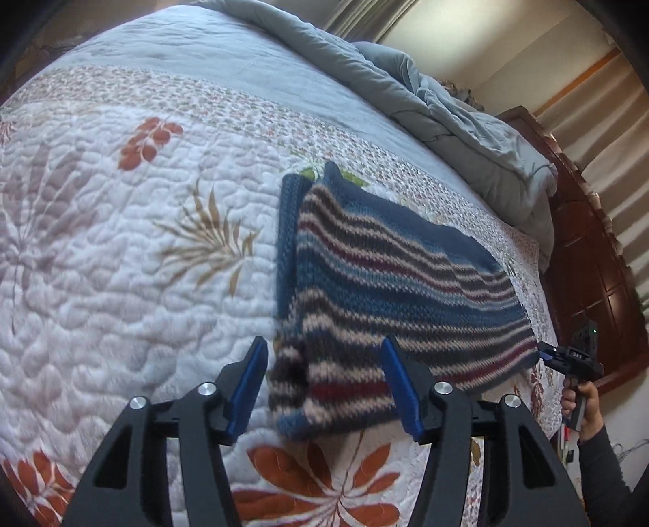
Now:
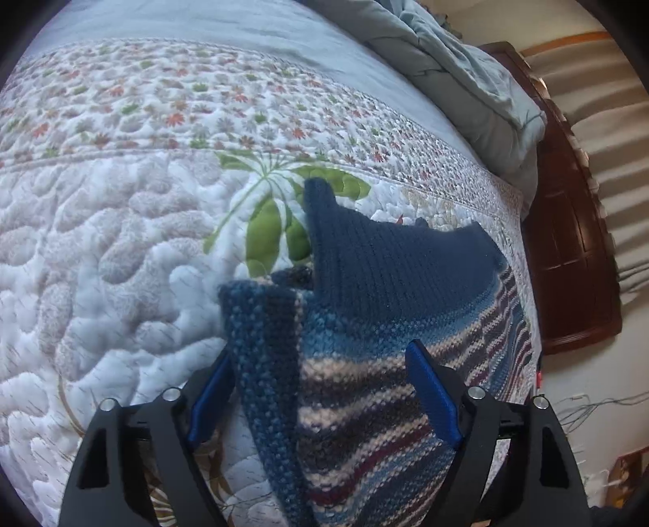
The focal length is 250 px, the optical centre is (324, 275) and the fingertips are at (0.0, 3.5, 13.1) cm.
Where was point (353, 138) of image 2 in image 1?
[364, 164]
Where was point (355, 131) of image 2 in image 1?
[366, 162]
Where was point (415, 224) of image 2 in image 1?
[401, 207]
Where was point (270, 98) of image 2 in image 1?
[316, 137]
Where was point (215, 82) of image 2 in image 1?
[288, 124]
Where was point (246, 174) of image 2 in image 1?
[301, 159]
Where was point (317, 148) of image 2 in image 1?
[339, 162]
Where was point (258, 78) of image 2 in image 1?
[311, 128]
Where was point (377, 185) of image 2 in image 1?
[375, 186]
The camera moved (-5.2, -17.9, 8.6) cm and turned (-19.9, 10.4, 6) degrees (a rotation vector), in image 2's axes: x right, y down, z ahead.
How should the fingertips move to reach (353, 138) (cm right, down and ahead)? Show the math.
Match in image 1: (364, 164)
Lens distortion: large, but it mostly cancels out here
Corrected for the turn = (364, 164) rotated by (19.9, -10.4, -6) degrees = (302, 35)
Disparity in y = 35 - 138 = -103 px
Pixels from centre = 35 - 275 = -240 px
Depth = (focal length * move down - pixels from centre * move ahead) / disparity = (250 * (-17.9) - (-240) * 8.6) / (-103) = (-4475 - (-2064)) / (-103) = -2411 / (-103) = 23.4 cm
Right of the camera ≈ 3.2 cm
Down from the camera ≈ -14.5 cm
From the fingertips = (right, down, depth) - fingertips = (3.2, -14.5, 23.4) - (0.0, 3.5, 13.1) = (3.2, -18.0, 10.3) cm
Between the fingers? no
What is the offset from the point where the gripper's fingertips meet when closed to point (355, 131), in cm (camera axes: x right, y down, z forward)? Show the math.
Match in image 1: (366, 162)
Lens distortion: large, but it mostly cancels out here
Corrected for the turn = (366, 162) rotated by (19.9, -10.4, -6) degrees = (304, 31)
Disparity in y = 31 - 131 = -100 px
Pixels from centre = 31 - 275 = -244 px
Depth = (focal length * move down - pixels from centre * move ahead) / disparity = (250 * (-17.9) - (-244) * 8.6) / (-100) = (-4475 - (-2098.4)) / (-100) = -2376.6 / (-100) = 23.8 cm
Right of the camera ≈ 3.4 cm
Down from the camera ≈ -15.7 cm
From the fingertips = (right, down, depth) - fingertips = (3.4, -15.7, 23.8) - (0.0, 3.5, 13.1) = (3.4, -19.2, 10.7) cm
Between the fingers? no
